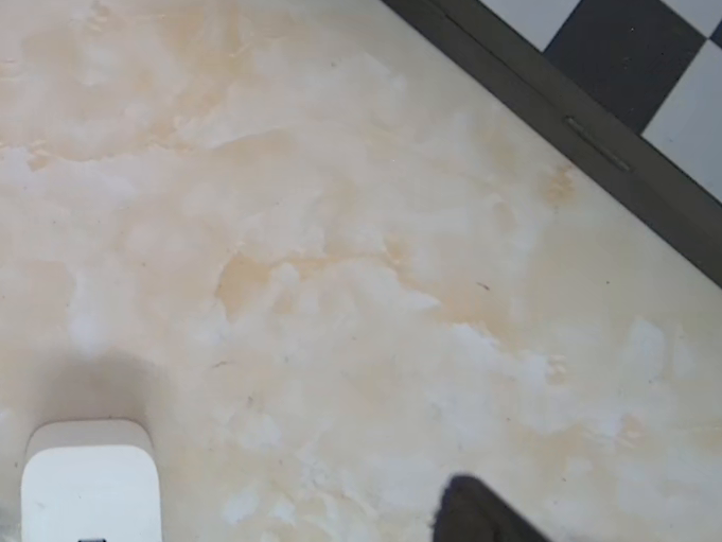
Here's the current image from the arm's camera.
Need to know the nearer one: point (291, 70) or point (120, 438).
A: point (291, 70) B: point (120, 438)
Answer:
B
